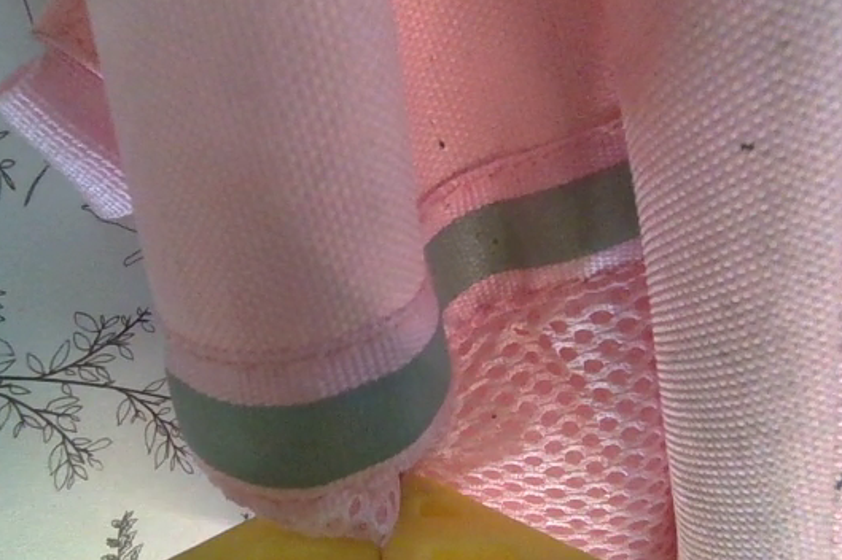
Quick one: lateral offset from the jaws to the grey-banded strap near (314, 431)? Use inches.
left by 0.3 inches
